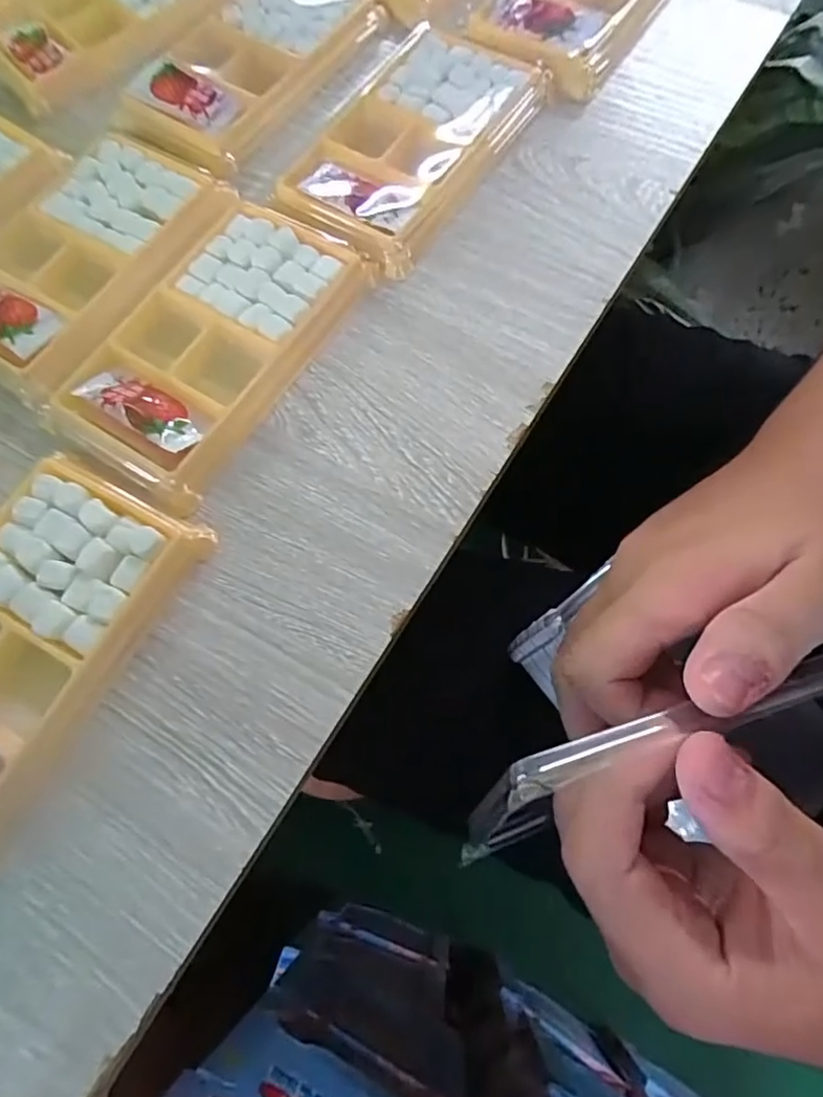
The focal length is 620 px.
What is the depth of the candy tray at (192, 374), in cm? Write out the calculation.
Edges: (302, 224), (111, 468)
Physical span ≈ 13.0 cm
Span in the image = √((302 − 111)² + (468 − 224)²) = 310 px
Distance = focal length × physical span / span in the image = 620 × 13.0 / 310 = 26.0 cm
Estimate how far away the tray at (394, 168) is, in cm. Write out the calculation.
Edges: (495, 53), (339, 239)
Physical span ≈ 11.3 cm
Span in the image = √((495 − 339)² + (239 − 53)²) = 243 px
Distance = focal length × physical span / span in the image = 620 × 11.3 / 243 = 28.8 cm
